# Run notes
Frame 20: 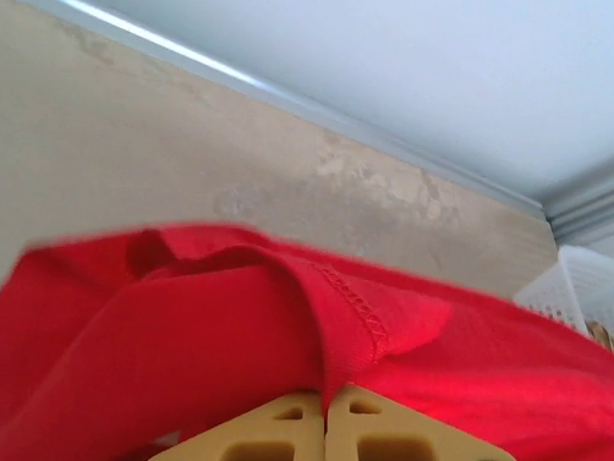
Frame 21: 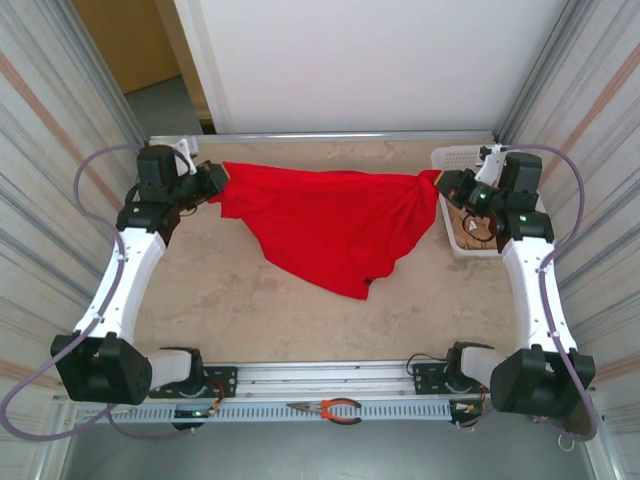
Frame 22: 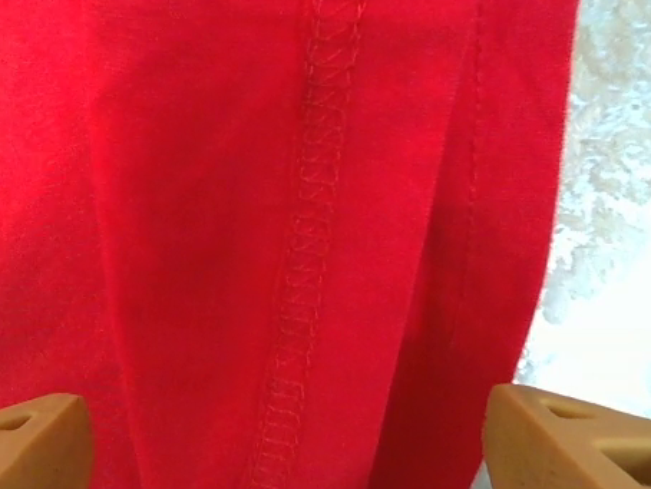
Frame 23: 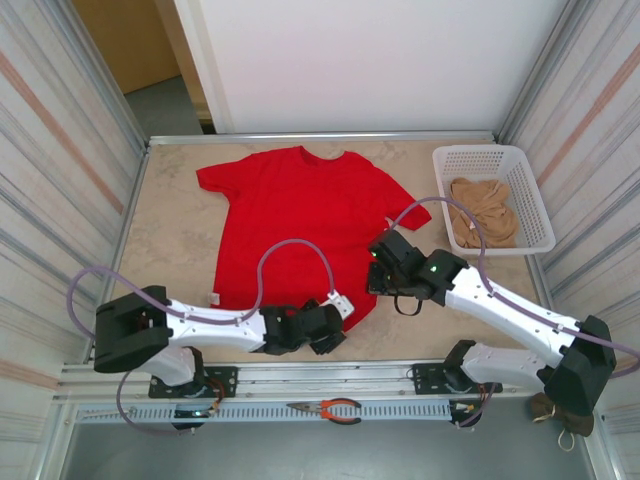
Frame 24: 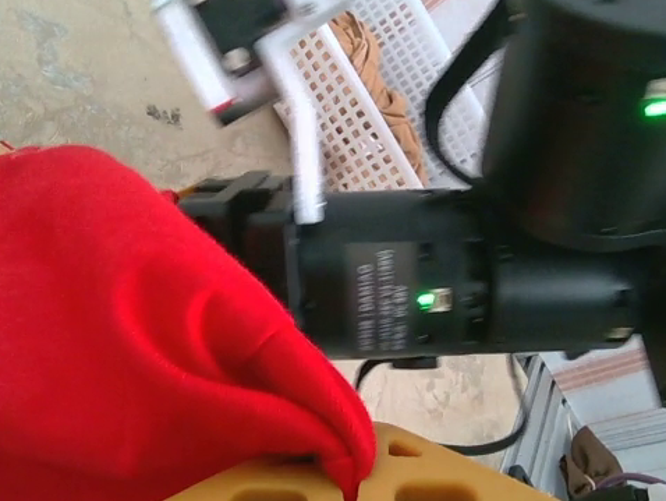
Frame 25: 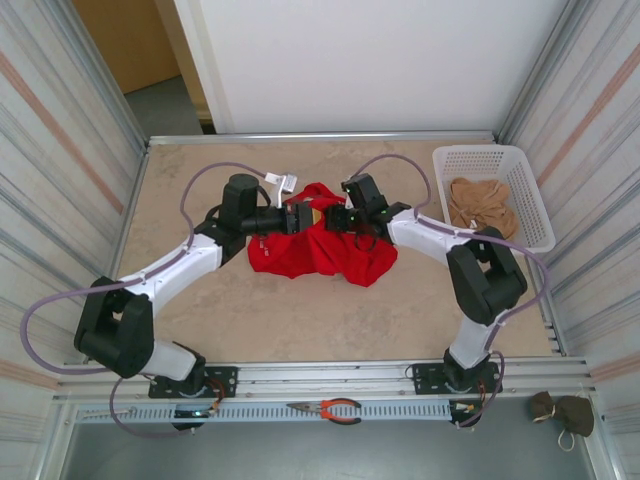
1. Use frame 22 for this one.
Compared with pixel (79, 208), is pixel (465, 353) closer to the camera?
yes
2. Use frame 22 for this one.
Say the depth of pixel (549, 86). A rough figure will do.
96 mm
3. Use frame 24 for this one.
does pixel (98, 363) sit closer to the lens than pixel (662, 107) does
yes
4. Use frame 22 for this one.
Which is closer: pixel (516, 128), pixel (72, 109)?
pixel (516, 128)
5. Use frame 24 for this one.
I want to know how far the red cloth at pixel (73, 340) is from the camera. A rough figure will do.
84 mm
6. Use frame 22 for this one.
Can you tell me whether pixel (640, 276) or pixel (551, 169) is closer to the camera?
pixel (551, 169)
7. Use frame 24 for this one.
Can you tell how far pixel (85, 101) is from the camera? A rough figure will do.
353 mm
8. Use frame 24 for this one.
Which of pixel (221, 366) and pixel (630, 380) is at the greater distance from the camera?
pixel (630, 380)
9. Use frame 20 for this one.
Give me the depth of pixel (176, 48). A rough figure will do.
496 mm
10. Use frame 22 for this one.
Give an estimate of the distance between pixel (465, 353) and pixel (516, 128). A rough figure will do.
43 mm
